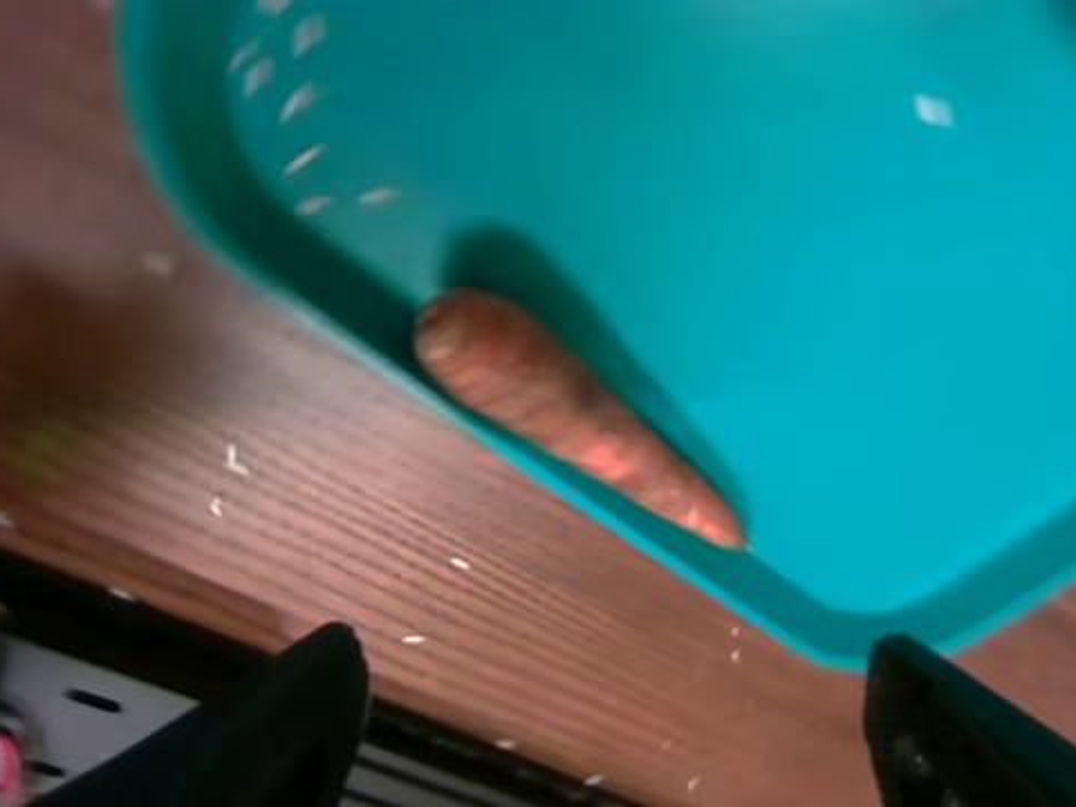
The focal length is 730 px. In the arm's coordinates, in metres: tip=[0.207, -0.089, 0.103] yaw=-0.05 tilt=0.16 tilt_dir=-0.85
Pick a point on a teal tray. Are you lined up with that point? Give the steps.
Teal tray: at (953, 303)
Where the gripper would land: (568, 304)
Error right in the picture ≈ 0.106 m
Error up in the picture ≈ -0.004 m
Picture right, in the arm's axes = (cos(yaw), sin(yaw)) = (cos(-0.05), sin(-0.05)) = (0.999, -0.050)
Picture up, in the arm's axes = (-sin(yaw), cos(yaw)) = (0.050, 0.999)
Move = error right × picture right + error up × picture up = 0.106 × (0.999, -0.050) + (-0.004) × (0.050, 0.999) = (0.106, -0.009) m
Target = tip + move = (0.207, -0.089) + (0.106, -0.009) = (0.313, -0.098) m
Length of the move = √(0.106² + (-0.009)²) = 0.106 m
Lined up (within 0.02 m)? 0.106 ≥ 0.02, so no
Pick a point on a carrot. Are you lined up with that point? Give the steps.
Carrot: at (494, 357)
Where the gripper would land: (568, 304)
Error right in the picture ≈ -0.018 m
Error up in the picture ≈ -0.002 m
Picture right, in the arm's axes = (cos(yaw), sin(yaw)) = (cos(-0.05), sin(-0.05)) = (0.999, -0.050)
Picture up, in the arm's axes = (-sin(yaw), cos(yaw)) = (0.050, 0.999)
Move = error right × picture right + error up × picture up = -0.018 × (0.999, -0.050) + (-0.002) × (0.050, 0.999) = (-0.018, -0.001) m
Target = tip + move = (0.207, -0.089) + (-0.018, -0.001) = (0.189, -0.090) m
Length of the move = √((-0.018)² + (-0.001)²) = 0.018 m
Lined up (within 0.02 m)? 0.018 < 0.02, so yes
